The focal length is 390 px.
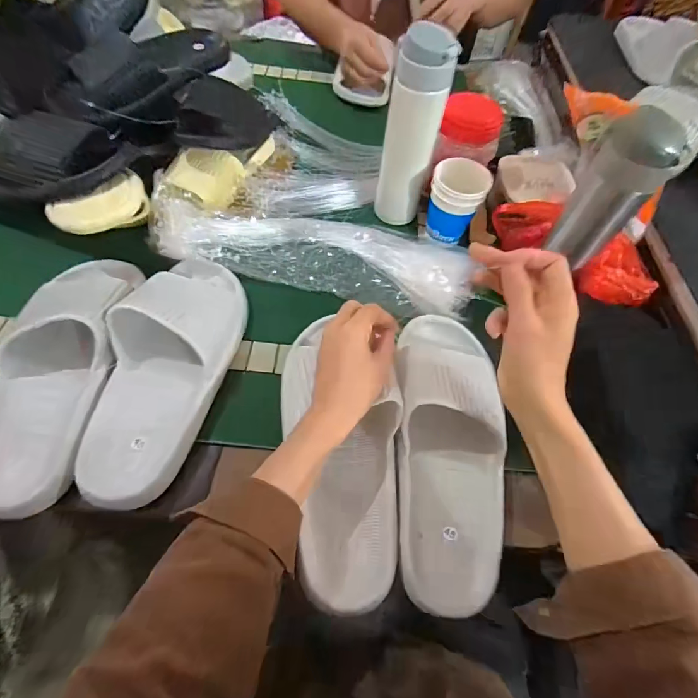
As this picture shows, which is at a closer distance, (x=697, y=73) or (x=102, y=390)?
(x=102, y=390)

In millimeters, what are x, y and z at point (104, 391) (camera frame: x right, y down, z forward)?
(-239, 42, 384)

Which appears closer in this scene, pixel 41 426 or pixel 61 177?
pixel 41 426

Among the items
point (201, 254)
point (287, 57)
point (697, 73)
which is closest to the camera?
point (201, 254)

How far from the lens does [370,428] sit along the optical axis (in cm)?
38.7

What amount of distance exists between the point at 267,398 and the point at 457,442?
206mm

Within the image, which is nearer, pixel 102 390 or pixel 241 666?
pixel 241 666

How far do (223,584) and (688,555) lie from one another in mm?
432

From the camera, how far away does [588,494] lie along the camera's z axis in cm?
27.4

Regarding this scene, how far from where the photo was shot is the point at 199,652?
0.239 m

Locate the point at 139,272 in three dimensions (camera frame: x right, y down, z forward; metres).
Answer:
(-0.265, -0.096, 0.497)

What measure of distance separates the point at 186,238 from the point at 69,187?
5.51 inches

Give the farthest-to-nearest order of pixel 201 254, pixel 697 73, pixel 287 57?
pixel 287 57 > pixel 697 73 > pixel 201 254

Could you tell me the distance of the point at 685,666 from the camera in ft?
0.741

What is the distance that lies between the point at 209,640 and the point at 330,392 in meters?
0.186

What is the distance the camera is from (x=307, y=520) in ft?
1.165

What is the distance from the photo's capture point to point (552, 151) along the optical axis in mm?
641

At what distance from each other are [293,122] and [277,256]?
304 millimetres

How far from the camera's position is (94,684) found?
213 mm

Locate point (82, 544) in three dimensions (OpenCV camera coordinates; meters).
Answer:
(-0.371, 0.274, 0.549)

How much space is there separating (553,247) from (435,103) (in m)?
0.215

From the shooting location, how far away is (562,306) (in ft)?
0.991

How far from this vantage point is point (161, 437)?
373 mm
